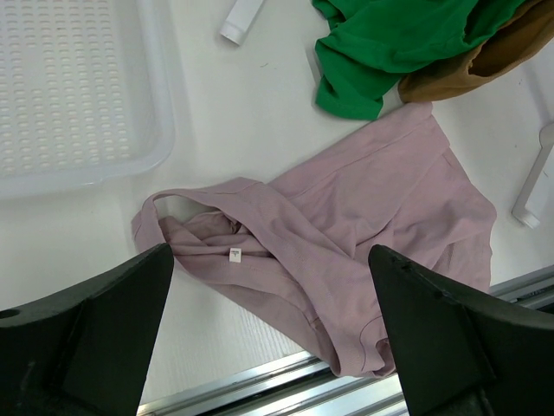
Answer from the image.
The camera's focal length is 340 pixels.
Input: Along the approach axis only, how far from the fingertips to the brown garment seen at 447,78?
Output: Looking down the gripper's axis, the fingertips are behind the brown garment seen at 447,78 by 289 mm.
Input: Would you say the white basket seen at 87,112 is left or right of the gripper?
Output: The lateral correction needed for the white basket seen at 87,112 is to the left.
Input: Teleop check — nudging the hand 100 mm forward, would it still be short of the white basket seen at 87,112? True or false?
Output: true
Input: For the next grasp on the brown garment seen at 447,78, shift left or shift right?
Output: Relative to the end effector, the brown garment seen at 447,78 falls on the right.
